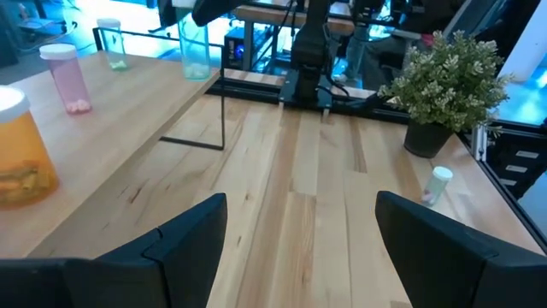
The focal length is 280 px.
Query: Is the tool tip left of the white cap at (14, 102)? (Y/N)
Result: N.
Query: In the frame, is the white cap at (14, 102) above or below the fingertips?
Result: Above.
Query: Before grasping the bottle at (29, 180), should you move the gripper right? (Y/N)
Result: N.
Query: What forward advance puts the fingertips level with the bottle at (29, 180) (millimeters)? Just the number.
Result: 62
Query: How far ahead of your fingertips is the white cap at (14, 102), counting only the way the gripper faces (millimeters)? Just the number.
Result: 62
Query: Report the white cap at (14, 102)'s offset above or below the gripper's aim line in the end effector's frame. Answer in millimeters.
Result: up: 31
